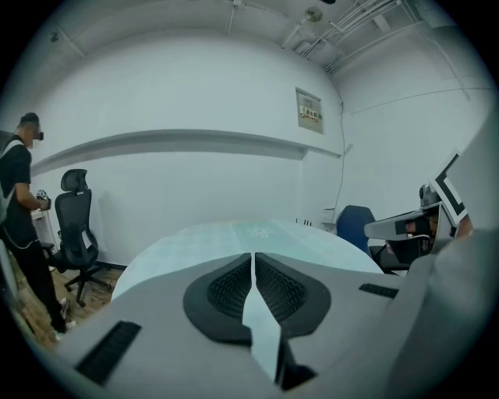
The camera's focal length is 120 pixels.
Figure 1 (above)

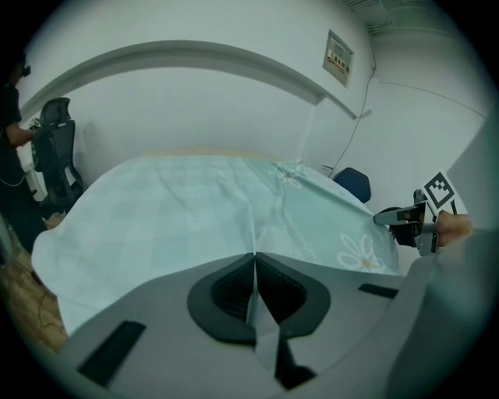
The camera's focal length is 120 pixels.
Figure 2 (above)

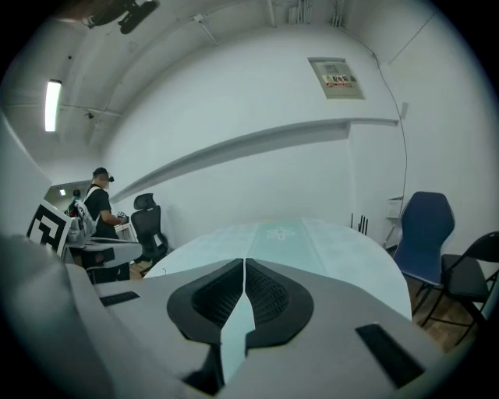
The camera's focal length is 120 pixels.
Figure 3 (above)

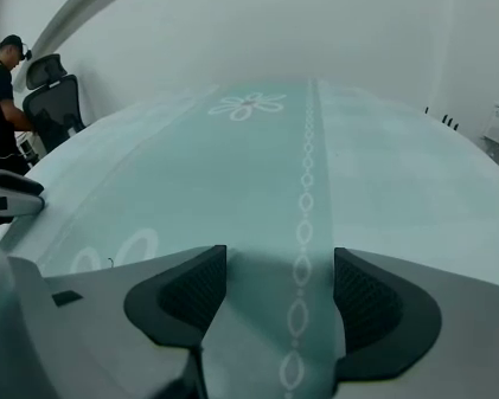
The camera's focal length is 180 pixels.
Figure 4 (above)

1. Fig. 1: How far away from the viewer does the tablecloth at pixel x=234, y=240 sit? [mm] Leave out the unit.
538
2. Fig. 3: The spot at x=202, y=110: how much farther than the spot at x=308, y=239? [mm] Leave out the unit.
479
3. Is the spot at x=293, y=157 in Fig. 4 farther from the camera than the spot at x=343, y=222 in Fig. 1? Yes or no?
no
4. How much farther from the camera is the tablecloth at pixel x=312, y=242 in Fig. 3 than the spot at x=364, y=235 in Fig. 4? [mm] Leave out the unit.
335
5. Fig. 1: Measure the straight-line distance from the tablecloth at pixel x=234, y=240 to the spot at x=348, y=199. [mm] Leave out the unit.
1633
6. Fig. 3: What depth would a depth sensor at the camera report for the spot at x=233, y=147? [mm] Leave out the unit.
1110
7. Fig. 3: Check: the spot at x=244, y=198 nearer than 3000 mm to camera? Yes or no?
yes
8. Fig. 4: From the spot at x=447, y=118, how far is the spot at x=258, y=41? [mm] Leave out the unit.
915
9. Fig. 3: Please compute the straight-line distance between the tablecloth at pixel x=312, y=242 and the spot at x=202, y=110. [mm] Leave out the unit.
1376
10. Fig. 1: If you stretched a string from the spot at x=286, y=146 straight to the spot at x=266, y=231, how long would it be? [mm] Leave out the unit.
1000
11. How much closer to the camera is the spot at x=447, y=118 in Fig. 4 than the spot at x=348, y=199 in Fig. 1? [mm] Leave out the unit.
909
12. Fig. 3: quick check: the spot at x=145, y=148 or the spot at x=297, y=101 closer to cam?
spot at x=297, y=101
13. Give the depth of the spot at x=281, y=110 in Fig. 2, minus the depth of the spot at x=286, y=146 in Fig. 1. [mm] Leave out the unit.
-298
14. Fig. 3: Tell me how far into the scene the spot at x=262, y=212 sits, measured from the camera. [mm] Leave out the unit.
1158
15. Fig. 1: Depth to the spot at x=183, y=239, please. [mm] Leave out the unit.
511
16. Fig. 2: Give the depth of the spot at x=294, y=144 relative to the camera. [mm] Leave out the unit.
1176
